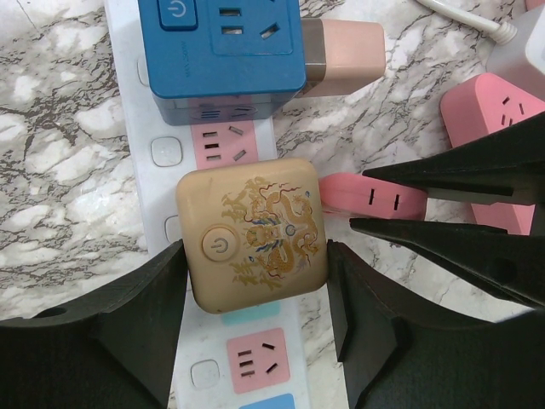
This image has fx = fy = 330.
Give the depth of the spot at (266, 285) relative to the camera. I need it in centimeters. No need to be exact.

13 cm or so.

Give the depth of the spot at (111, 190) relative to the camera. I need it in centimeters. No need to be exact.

20 cm or so.

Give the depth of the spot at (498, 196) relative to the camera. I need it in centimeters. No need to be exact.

14 cm or so.

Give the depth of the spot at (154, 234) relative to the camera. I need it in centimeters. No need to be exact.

18 cm or so.

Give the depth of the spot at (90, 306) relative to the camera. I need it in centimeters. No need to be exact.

8 cm or so.

